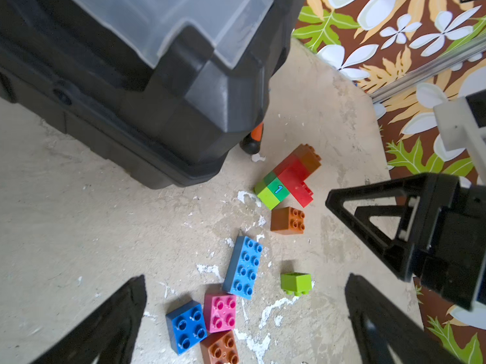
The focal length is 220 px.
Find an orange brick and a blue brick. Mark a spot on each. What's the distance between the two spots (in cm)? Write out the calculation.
Orange brick: at (287, 218), depth ≈ 31.8 cm
Blue brick: at (241, 275), depth ≈ 26.2 cm
Gap across the image ≈ 8.2 cm
Depth gap = 31.8 − 26.2 = 5.6 cm
Total distance = √(gap across the image² + depth gap²) = √(8.2² + 5.6²) = 9.9 cm
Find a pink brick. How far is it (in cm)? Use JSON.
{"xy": [219, 305], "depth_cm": 24.0}
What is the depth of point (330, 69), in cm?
63.1
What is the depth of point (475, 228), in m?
0.119
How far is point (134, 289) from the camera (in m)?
0.086
